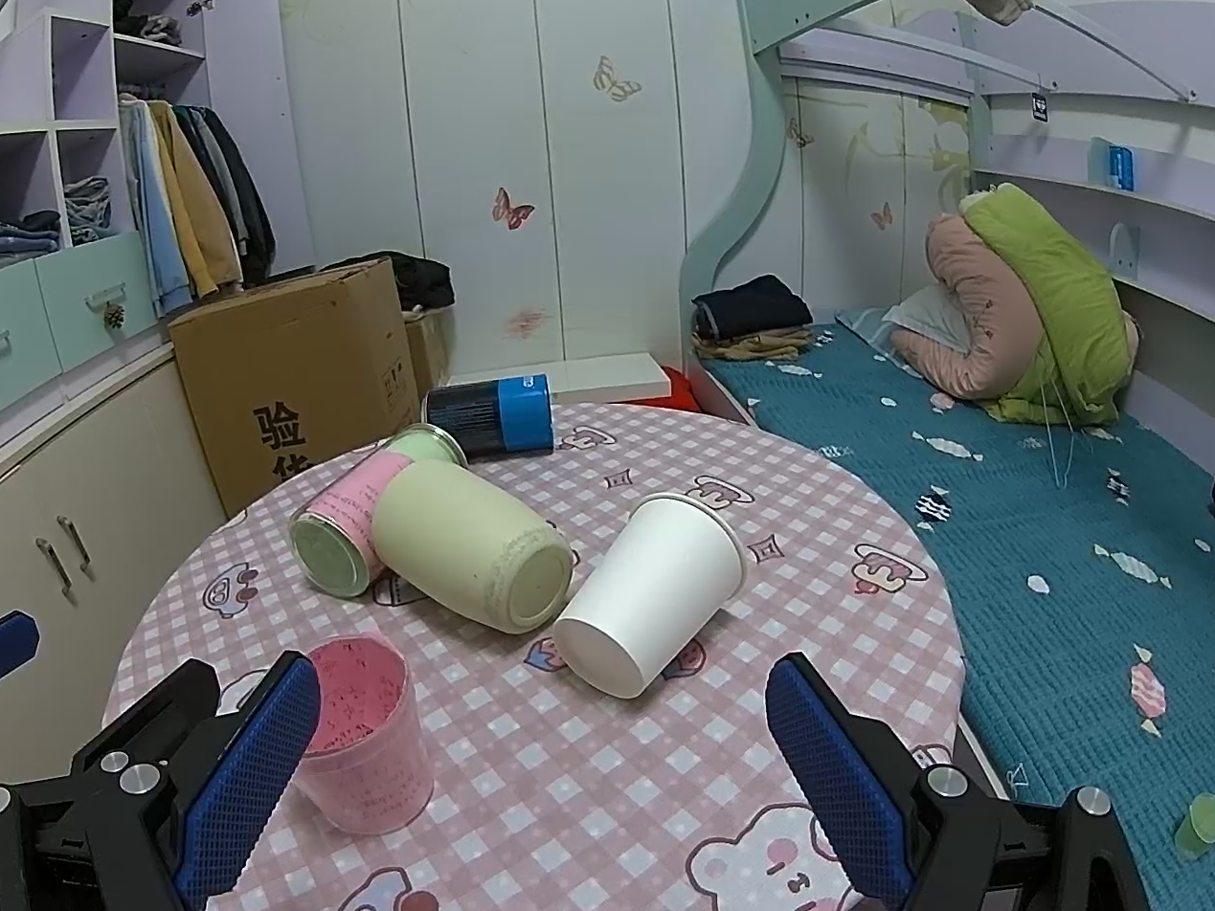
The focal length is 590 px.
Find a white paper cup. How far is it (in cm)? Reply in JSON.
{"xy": [652, 605], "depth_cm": 26.0}
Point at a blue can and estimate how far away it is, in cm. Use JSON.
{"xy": [492, 416], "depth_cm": 50.1}
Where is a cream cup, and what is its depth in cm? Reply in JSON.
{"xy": [478, 555], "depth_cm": 29.8}
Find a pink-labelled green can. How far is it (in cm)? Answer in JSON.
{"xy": [348, 528], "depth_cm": 34.4}
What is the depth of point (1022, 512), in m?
0.777
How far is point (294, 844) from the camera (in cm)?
21.4
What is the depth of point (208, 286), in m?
1.151
